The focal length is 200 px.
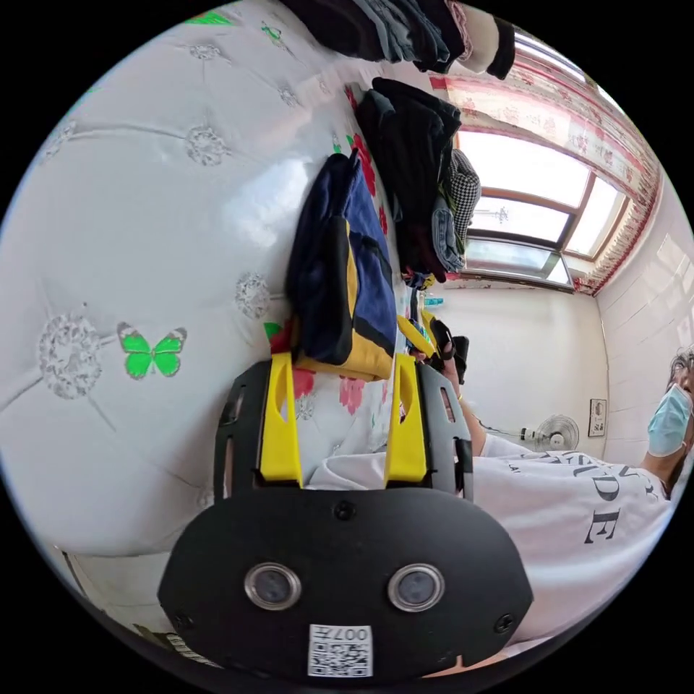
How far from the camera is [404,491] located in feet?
0.17

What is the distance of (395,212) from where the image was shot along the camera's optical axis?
498 mm

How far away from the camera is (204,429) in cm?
9.3

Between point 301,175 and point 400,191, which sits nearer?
point 301,175

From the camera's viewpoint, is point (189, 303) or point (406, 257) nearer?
point (189, 303)

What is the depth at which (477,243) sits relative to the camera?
1.79 meters

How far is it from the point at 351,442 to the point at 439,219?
586mm

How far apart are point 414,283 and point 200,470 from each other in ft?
2.52

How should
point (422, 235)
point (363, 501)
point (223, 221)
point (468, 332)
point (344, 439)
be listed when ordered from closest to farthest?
point (363, 501) → point (223, 221) → point (344, 439) → point (422, 235) → point (468, 332)

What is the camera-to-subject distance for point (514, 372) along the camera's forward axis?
1.60 m

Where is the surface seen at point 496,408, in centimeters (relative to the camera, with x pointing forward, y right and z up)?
(161.2, 139.3, -52.8)

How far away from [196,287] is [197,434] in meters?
0.08

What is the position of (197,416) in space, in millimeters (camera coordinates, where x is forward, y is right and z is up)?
(90, -84, -35)

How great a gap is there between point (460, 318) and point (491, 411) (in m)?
1.00

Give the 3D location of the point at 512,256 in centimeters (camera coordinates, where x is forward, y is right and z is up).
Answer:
(161.5, 172.1, 101.9)

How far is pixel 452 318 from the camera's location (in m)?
1.99

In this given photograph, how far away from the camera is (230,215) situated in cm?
9.5

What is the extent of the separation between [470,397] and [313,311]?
205.4cm

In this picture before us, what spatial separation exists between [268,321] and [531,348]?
91.82 inches

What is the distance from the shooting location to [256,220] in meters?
0.12

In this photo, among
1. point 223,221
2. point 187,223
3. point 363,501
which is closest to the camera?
point 363,501

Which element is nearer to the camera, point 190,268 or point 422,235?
point 190,268

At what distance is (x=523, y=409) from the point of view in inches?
58.37
